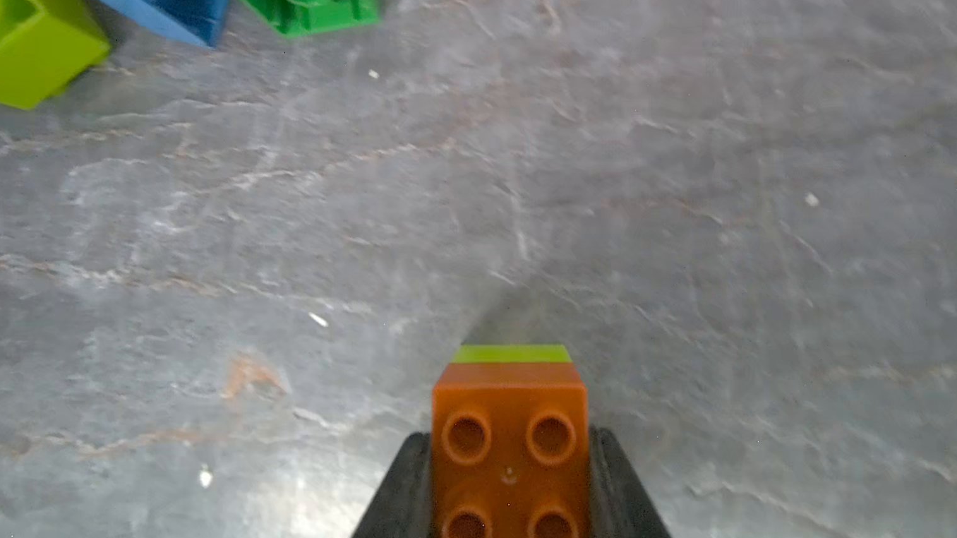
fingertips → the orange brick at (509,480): 0.015 m
